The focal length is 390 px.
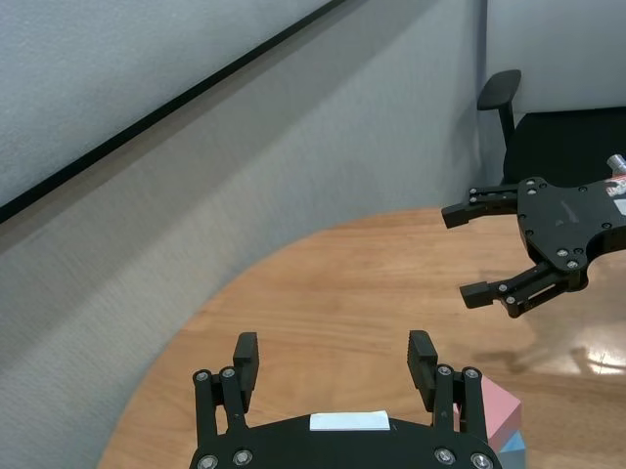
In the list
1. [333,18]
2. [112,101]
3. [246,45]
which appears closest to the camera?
[112,101]

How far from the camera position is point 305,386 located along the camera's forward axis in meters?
0.382

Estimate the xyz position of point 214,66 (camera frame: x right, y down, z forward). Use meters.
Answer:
(-0.116, -0.213, 0.473)

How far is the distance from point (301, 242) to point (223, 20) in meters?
0.309

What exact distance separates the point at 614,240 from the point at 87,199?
0.458 metres

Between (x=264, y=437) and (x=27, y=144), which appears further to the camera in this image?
(x=27, y=144)

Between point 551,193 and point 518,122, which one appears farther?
point 518,122

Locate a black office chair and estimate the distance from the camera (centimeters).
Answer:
(505, 94), 104.1 centimeters

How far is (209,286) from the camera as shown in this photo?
0.541 meters

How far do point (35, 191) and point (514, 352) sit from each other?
447 millimetres

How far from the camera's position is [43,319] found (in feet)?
1.264

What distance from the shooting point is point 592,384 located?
0.295 m

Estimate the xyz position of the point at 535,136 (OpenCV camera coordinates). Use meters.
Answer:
(0.670, -0.302, 1.124)

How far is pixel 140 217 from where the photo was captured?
0.448 metres

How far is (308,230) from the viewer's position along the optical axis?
69.2 centimetres

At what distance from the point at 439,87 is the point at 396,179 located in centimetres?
31.6

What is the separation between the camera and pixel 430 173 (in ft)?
3.493

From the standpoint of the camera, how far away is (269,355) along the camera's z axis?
427mm
